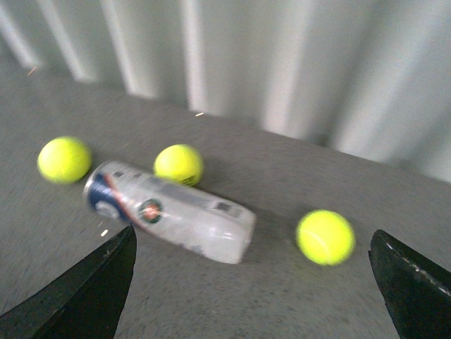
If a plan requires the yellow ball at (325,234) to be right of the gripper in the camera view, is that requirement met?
yes
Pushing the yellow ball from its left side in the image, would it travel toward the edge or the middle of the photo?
the edge
